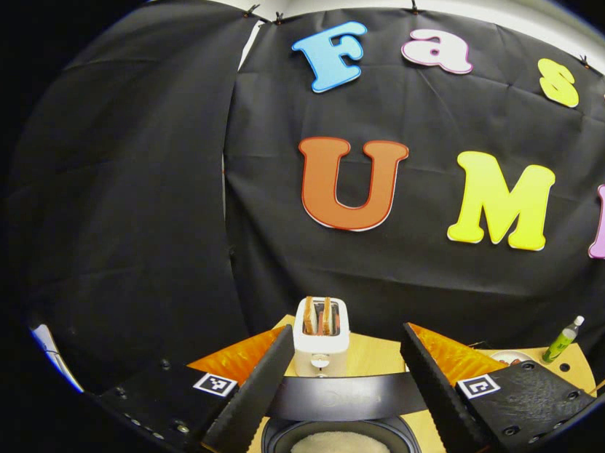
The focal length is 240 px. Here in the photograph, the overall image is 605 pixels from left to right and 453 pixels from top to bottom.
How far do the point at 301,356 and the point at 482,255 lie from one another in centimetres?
53.9

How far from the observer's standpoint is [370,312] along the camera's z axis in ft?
2.11

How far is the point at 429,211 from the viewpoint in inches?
20.45

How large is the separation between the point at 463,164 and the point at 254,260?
705 mm

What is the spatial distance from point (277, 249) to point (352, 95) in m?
0.55

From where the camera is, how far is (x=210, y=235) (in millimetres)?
710

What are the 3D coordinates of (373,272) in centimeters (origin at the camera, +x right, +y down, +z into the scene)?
(19.3, 14.6, 61.2)

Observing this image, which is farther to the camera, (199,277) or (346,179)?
(199,277)

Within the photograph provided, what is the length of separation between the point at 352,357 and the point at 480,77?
0.94 metres

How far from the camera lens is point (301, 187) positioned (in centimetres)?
63.6

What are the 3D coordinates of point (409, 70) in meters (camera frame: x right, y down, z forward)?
(0.253, -0.491, 0.446)

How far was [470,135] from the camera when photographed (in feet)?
1.42

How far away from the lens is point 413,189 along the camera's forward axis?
1.718 feet

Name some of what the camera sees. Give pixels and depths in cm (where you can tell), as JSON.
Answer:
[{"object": "rice cooker", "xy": [343, 401]}, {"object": "white toaster", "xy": [322, 337], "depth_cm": 41.7}]

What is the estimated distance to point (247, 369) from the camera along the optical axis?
0.09 metres

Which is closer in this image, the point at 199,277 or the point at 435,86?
the point at 435,86

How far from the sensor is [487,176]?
43.7 cm

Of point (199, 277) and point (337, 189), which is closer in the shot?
point (337, 189)
